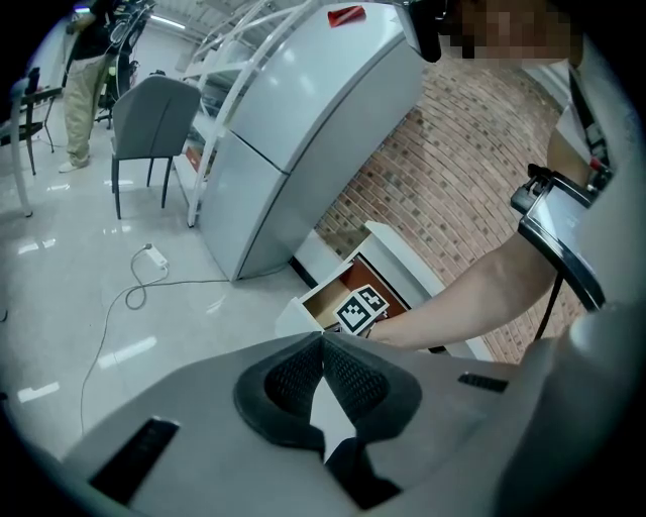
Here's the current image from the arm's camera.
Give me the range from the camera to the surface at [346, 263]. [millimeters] 498 mm
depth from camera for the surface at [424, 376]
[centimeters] 4.6 cm
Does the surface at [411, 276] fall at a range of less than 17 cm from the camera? No
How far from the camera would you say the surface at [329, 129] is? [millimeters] 453 mm
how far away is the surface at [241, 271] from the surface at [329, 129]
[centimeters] 79.9 cm
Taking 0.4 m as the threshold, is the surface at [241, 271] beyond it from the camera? Yes
